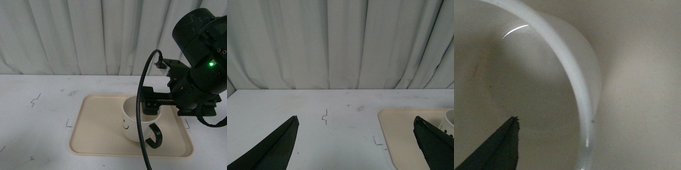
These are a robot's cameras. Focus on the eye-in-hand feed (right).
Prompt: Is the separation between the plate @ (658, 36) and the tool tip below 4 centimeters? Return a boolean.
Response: False

